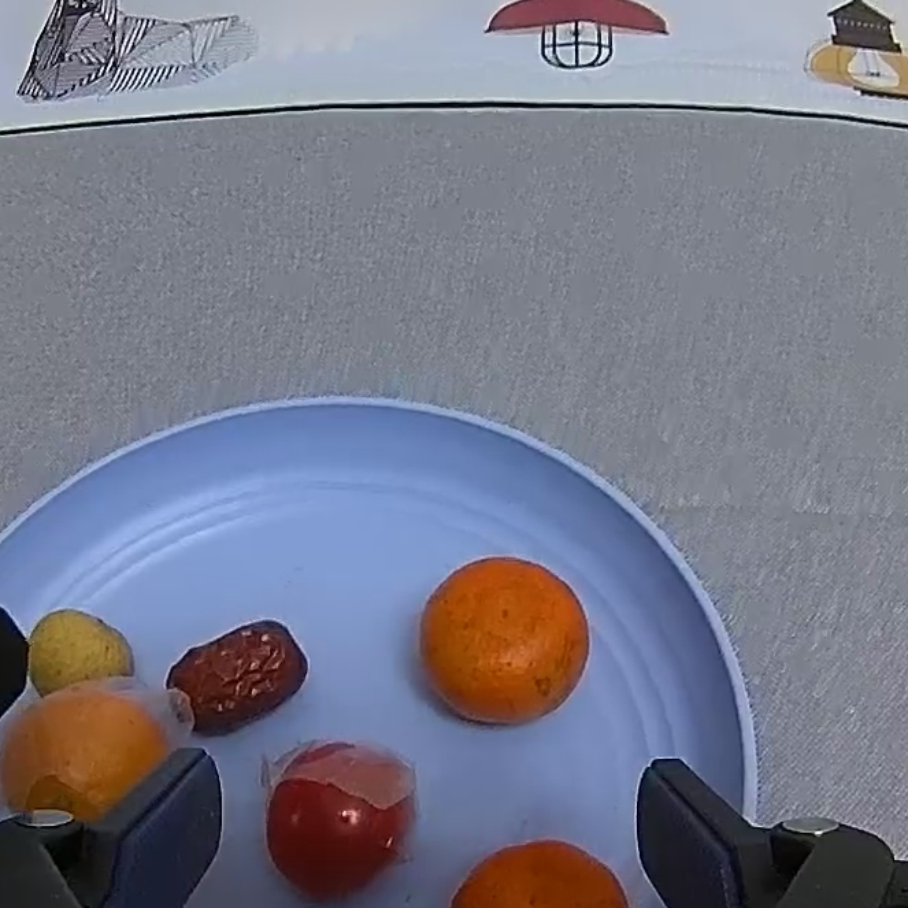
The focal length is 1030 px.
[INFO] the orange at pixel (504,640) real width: 0.037 m
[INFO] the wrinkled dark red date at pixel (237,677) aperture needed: 0.028 m
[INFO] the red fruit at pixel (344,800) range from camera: 0.203 m
